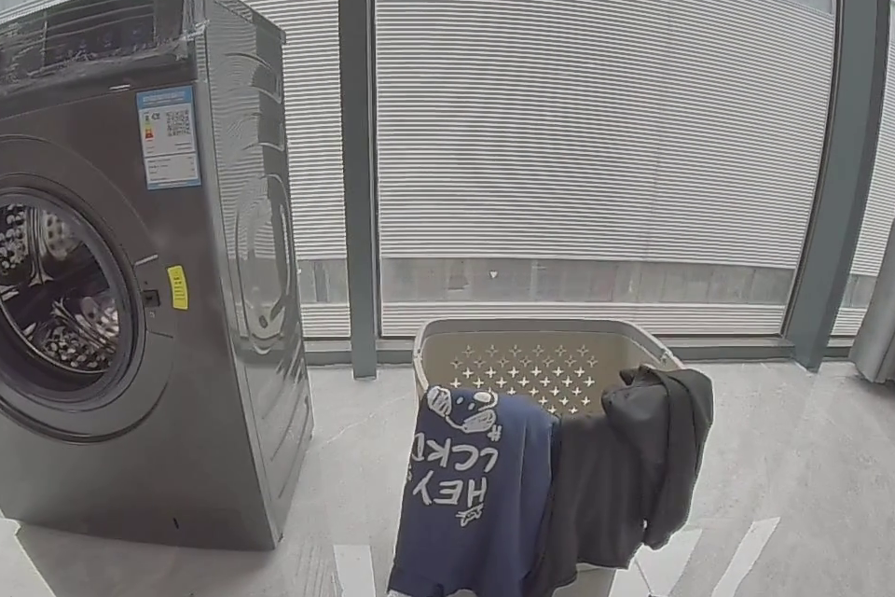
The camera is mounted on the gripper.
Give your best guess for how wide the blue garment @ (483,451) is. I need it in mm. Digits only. 183
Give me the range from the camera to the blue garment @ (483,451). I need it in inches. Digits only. 22
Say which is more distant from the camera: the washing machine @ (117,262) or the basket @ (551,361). basket
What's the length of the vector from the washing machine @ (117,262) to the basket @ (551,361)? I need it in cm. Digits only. 69
